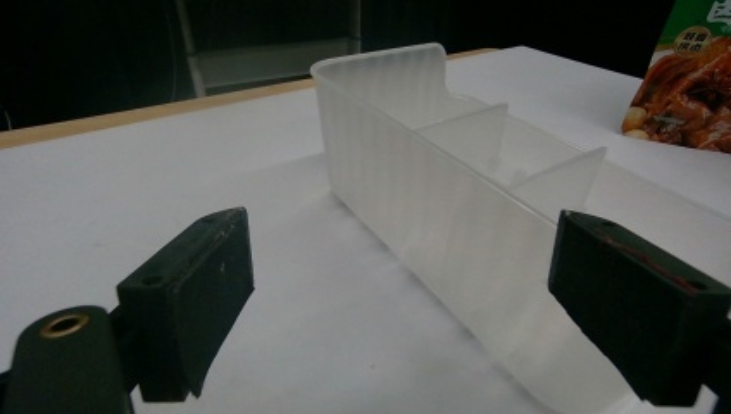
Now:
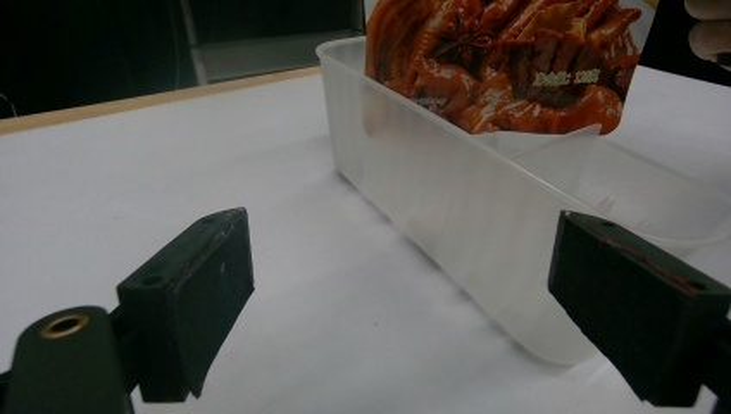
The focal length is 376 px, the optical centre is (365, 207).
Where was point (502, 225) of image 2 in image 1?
[509, 264]
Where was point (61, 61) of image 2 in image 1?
[57, 70]
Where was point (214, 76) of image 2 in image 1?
[211, 84]
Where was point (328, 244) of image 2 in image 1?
[322, 273]
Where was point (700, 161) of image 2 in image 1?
[708, 180]
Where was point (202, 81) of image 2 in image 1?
[199, 92]
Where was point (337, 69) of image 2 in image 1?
[331, 90]
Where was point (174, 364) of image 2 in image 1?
on the gripper
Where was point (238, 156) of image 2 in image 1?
[230, 175]
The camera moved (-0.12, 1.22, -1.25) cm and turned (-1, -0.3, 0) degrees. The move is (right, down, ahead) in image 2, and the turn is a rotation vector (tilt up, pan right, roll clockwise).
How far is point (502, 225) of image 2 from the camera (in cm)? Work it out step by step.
Match in image 1: (509, 264)
Lens distortion: small
With the camera's turn undone = (509, 264) rotated by (1, 0.3, 0) degrees = (511, 257)
Shift in y = 257 - 225 = 32 px
Pixels from centre = 257 - 207 = 50 px
Depth = (focal length × move down - pixels from centre × move ahead) / shift = (376 × 1.22 - 50 × (-1.25)) / 32 = (458.72 - (-62.5)) / 32 = 521.22 / 32 = 16.3 cm
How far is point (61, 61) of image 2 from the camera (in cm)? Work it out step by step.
Match in image 1: (57, 70)
Lens distortion: small
With the camera's turn undone = (57, 70) rotated by (1, 0.3, 0) degrees = (58, 63)
Shift in x = 58 - 61 = -3 px, too small to triangulate
Depth ≈ 139.2 cm
